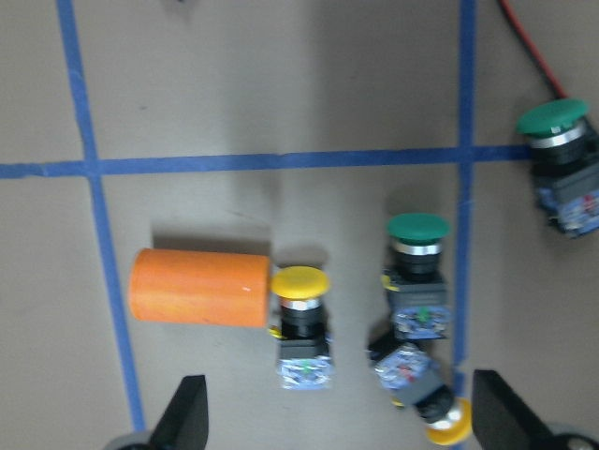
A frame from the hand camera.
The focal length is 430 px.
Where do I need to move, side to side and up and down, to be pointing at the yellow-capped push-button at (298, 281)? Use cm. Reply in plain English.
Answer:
Go 1.6 cm to the left and 0.9 cm up.
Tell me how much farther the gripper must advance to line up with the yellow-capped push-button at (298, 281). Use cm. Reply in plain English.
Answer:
11.7 cm or so.
